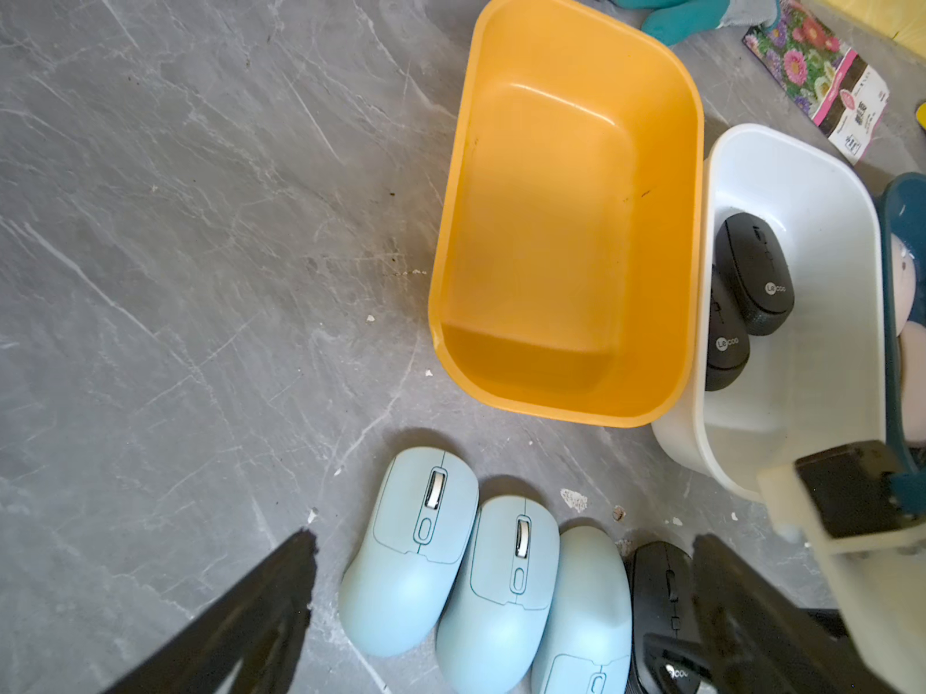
Prompt: Suppose the image is rotated 180 degrees. Which of the black mouse located at (750, 261) or the light blue mouse located at (396, 586) would end up nearer the bottom edge?
Response: the black mouse

Prompt: Would moving the black mouse located at (750, 261) a bit to the left, as the camera sees it, bring it sideways closer to the light blue mouse located at (396, 586)?
Response: yes

Prompt: Which of the image's two halves, left or right, should you print if you want the part of the white bin located at (801, 403) out of the print?
Response: left

Prompt: If a robot sorting these two by position mixed up its rule and ordered them right-to-left instead of left-to-right, which comes first, the black mouse located at (750, 261) or the light blue mouse located at (396, 586)?
Response: the black mouse

